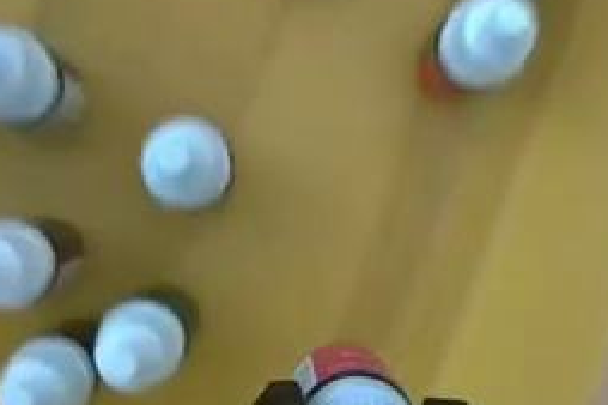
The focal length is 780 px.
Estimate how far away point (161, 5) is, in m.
0.186
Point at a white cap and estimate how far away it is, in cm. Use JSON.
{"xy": [185, 156], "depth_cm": 14.6}
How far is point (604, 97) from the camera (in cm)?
19.1
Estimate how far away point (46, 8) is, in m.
0.185
